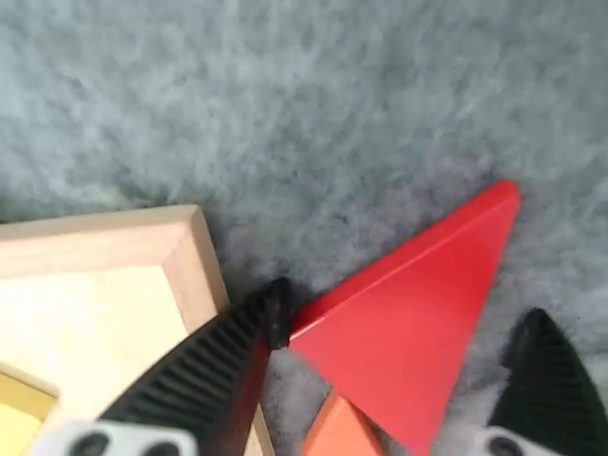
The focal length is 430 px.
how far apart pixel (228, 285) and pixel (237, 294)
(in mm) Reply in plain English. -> The 3D distance between pixel (228, 285) and pixel (237, 294) comes to 4 mm.
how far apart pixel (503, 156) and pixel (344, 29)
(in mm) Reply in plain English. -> The 3D distance between pixel (503, 156) and pixel (344, 29) comes to 45 mm.
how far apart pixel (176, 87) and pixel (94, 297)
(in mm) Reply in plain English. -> The 3D distance between pixel (176, 87) and pixel (94, 297) comes to 56 mm.
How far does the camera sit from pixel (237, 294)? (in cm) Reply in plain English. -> Relative to the camera, pixel (237, 294) sits at a depth of 11.6 cm.
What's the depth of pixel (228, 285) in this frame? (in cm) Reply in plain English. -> The distance between the lens and pixel (228, 285) is 11.4 cm.
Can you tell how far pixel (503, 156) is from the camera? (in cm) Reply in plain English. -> Relative to the camera, pixel (503, 156) sits at a depth of 9.6 cm.
